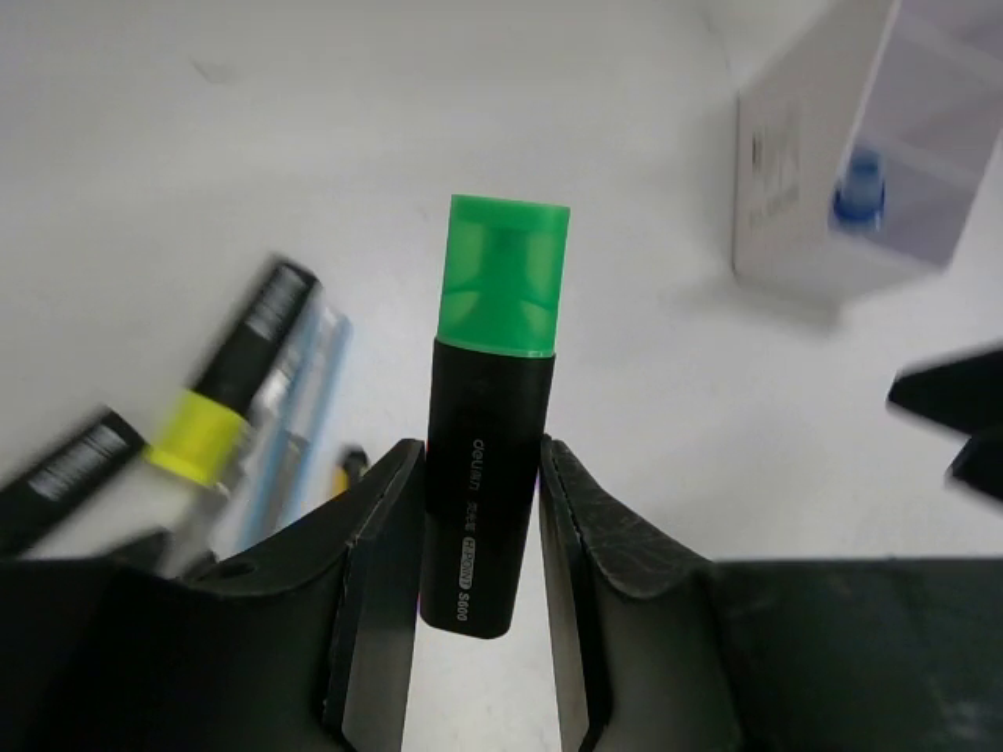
- Before I go further, how long is the blue-capped bottle (millimetres)?
- 41 mm.
- How distant is the green-and-black highlighter at x=494, y=423 from the translucent white tray at x=784, y=173 (millimetres)?
- 303 mm.
- So which is further, the translucent white tray or the green-and-black highlighter?
- The translucent white tray.
- What's the depth of the blue-capped bottle in this frame (millimetres)?
- 296 mm.
